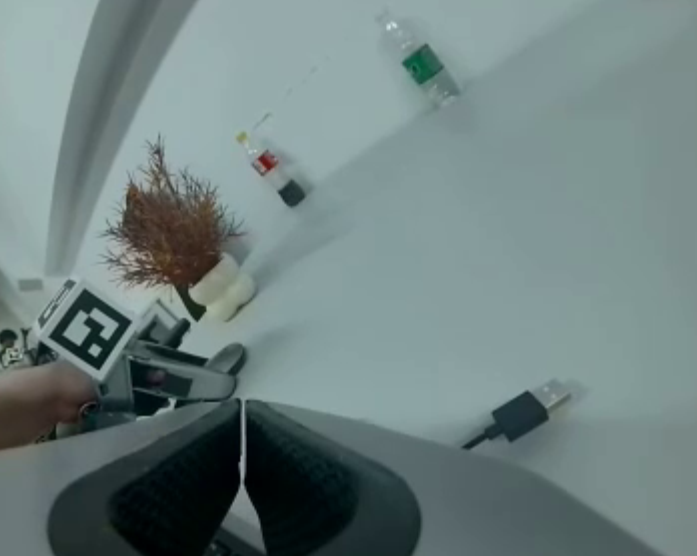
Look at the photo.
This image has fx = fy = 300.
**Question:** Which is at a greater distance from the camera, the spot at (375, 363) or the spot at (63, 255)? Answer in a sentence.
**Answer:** The farther one is the spot at (63, 255).

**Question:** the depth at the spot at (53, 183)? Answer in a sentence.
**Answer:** It's about 836 millimetres away.

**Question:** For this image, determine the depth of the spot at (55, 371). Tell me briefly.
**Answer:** Estimated at 175 millimetres.

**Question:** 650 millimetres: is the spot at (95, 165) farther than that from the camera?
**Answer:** Yes

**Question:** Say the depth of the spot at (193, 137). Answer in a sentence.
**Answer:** The spot at (193, 137) sits about 775 millimetres away.

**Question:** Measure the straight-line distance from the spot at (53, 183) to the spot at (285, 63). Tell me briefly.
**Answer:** About 1126 millimetres, straight-line.

